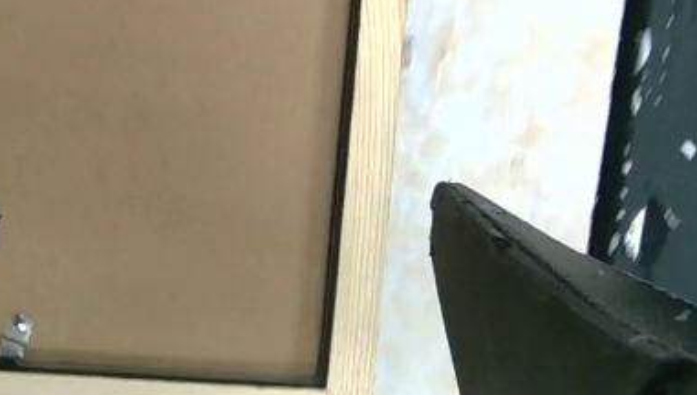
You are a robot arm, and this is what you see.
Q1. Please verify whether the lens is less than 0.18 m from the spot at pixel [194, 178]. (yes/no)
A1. No

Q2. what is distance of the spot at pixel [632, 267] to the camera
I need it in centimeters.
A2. Approx. 30.9 cm

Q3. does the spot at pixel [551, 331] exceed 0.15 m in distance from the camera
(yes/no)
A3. No

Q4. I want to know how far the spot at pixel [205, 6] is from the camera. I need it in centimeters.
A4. Approx. 25.0 cm

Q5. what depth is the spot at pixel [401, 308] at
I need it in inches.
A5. Approx. 11.5 in

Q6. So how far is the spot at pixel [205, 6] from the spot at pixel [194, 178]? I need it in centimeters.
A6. Approx. 5.6 cm

